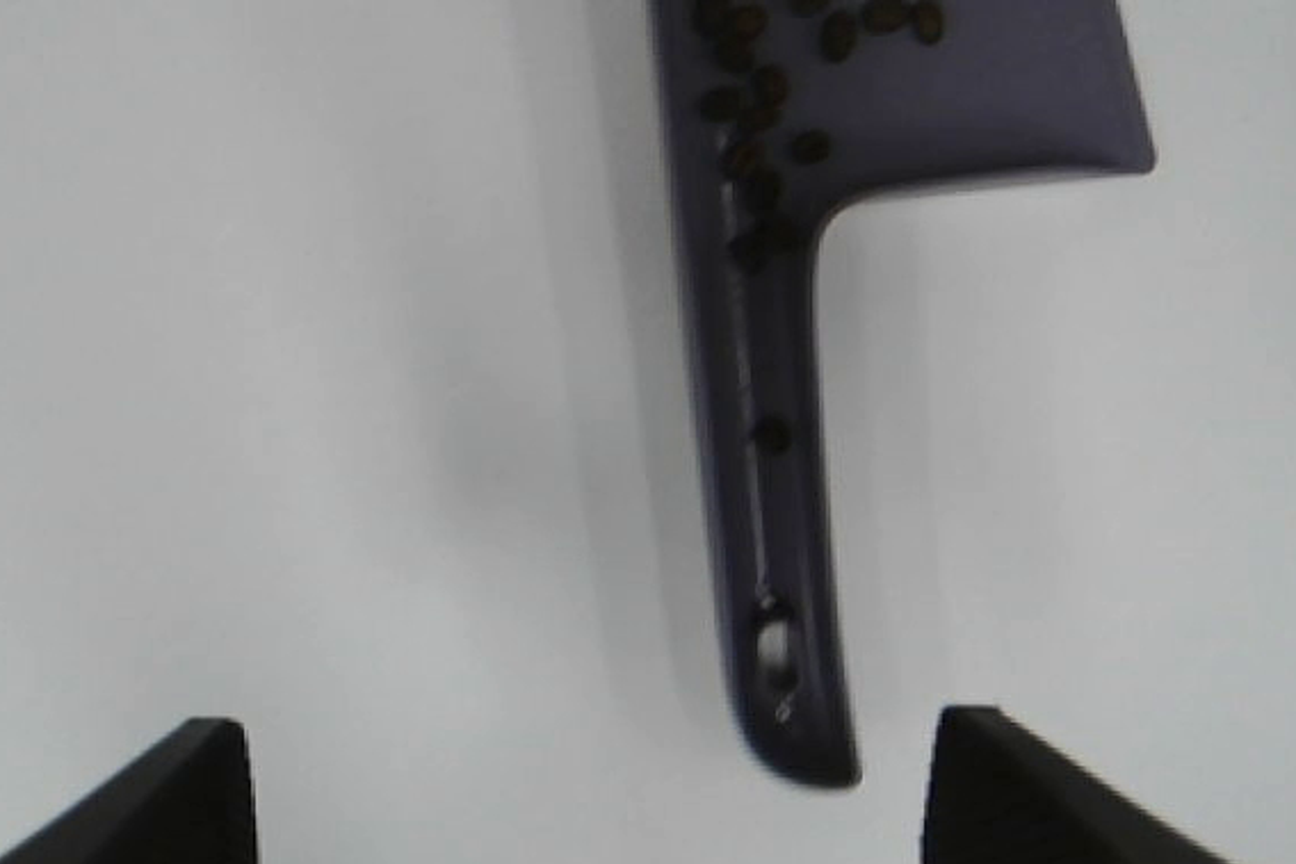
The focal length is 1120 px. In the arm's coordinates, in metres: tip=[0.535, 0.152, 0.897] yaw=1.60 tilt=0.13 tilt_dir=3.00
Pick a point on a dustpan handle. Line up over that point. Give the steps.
Dustpan handle: at (774, 457)
Spot straight below the gripper: (560, 463)
Error right in the image ≈ 0.053 m
Error up in the image ≈ 0.004 m
Image right, in the arm's axes = (cos(yaw), sin(yaw)) = (cos(1.60), sin(1.60)) = (-0.029, 1.000)
Image up, in the arm's axes = (-sin(yaw), cos(yaw)) = (-1.000, -0.029)
Move = error right × image right + error up × image up = 0.053 × (-0.029, 1.000) + 0.004 × (-1.000, -0.029) = (-0.006, 0.053) m
Goal = tip + move = (0.535, 0.152) + (-0.006, 0.053) = (0.529, 0.205) m
Distance to move = √((-0.006)² + 0.053²) = 0.053 m
Lined up before the move (within 0.02 m)? 0.053 ≥ 0.02, so no
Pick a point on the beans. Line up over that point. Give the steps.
Beans: at (763, 112)
Spot straight below the gripper: (560, 463)
Error right in the image ≈ 0.047 m
Error up in the image ≈ 0.086 m
Image right, in the arm's axes = (cos(yaw), sin(yaw)) = (cos(1.60), sin(1.60)) = (-0.029, 1.000)
Image up, in the arm's axes = (-sin(yaw), cos(yaw)) = (-1.000, -0.029)
Move = error right × image right + error up × image up = 0.047 × (-0.029, 1.000) + 0.086 × (-1.000, -0.029) = (-0.087, 0.045) m
Goal = tip + move = (0.535, 0.152) + (-0.087, 0.045) = (0.448, 0.197) m
Distance to move = √((-0.087)² + 0.045²) = 0.098 m
Lined up before the move (within 0.02 m)? 0.098 ≥ 0.02, so no
